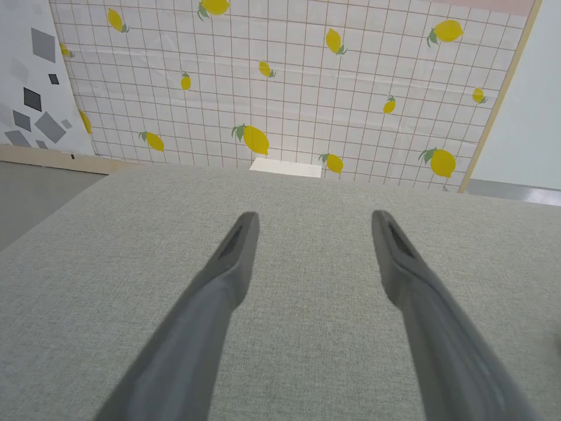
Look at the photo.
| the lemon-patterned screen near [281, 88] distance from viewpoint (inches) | 30.9 |
